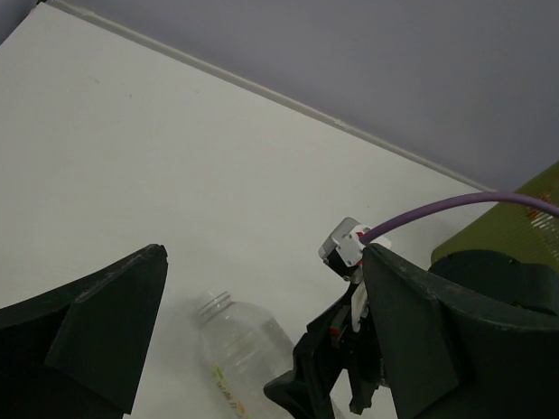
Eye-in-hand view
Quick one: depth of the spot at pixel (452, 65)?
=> About 0.689 m.
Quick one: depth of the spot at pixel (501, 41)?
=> About 0.645 m.
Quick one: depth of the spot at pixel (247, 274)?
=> About 0.484 m.
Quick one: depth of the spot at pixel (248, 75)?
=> About 0.732 m.
